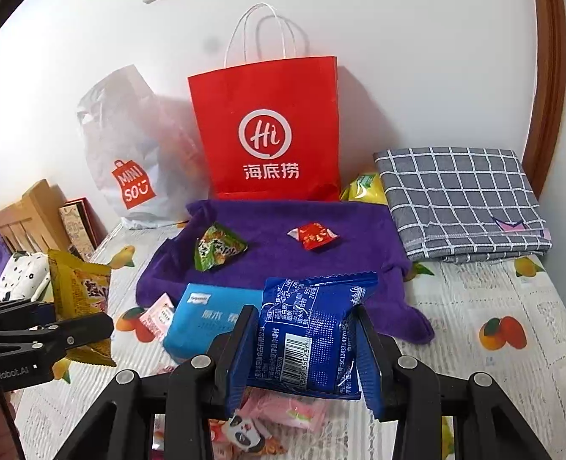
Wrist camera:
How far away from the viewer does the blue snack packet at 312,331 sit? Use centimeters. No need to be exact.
The depth is 10cm.
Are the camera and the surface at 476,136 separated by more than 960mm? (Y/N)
N
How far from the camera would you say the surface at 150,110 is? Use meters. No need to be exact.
0.38m or so.
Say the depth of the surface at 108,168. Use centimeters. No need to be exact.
I'd estimate 42cm.
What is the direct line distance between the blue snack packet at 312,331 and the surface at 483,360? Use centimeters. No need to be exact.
Roughly 26cm.
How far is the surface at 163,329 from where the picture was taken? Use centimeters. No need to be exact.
Its depth is about 29cm.
